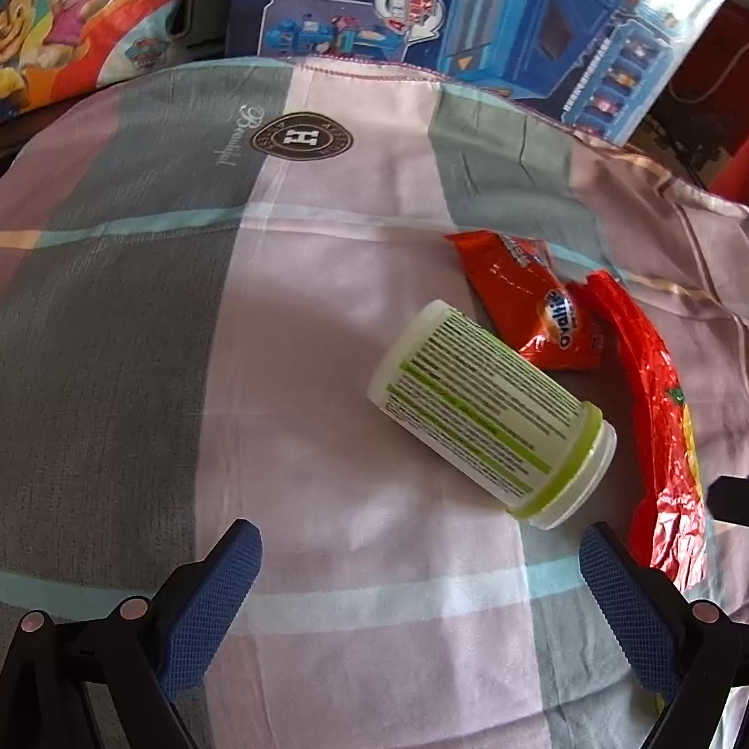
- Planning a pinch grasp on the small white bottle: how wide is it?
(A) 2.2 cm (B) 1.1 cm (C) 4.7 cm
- (C) 4.7 cm
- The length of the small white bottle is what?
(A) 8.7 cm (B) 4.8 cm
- (A) 8.7 cm
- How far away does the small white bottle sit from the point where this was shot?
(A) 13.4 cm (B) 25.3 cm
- (A) 13.4 cm
